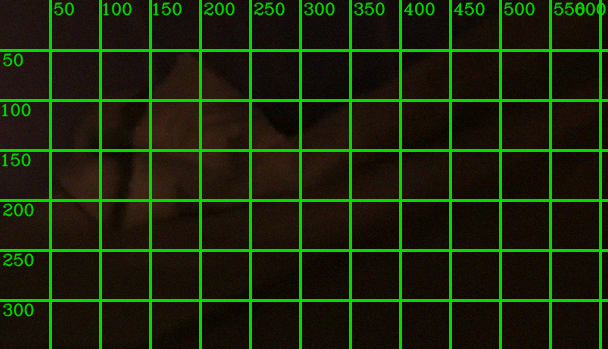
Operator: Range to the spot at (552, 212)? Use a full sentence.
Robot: The spot at (552, 212) lies at roughly 18.2 cm from the camera.
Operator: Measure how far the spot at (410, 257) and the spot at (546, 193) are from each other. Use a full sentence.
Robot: The distance from the spot at (410, 257) to the spot at (546, 193) is 4.5 cm.
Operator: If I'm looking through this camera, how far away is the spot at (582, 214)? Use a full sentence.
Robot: Measured from the camera, the spot at (582, 214) is 18.1 cm away.
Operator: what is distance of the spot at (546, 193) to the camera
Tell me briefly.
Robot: The spot at (546, 193) sits 18.2 cm from the camera.
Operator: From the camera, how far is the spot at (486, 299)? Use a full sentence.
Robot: Along the camera's viewing axis, the spot at (486, 299) is 18.3 cm out.
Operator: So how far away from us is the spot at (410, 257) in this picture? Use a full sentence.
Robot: From the viewpoint of this photo, the spot at (410, 257) is 18.7 cm away.
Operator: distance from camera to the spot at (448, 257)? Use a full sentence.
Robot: As far as I can tell, the spot at (448, 257) is 18.5 cm from the camera.
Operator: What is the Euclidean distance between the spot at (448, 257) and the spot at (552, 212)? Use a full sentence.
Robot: Going straight from the spot at (448, 257) to the spot at (552, 212) covers 3.4 cm.
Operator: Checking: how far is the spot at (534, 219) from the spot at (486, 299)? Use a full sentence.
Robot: The direct distance between the spot at (534, 219) and the spot at (486, 299) works out to 2.8 cm.
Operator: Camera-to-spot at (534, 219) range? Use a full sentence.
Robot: Measured from the camera, the spot at (534, 219) is 18.2 cm away.
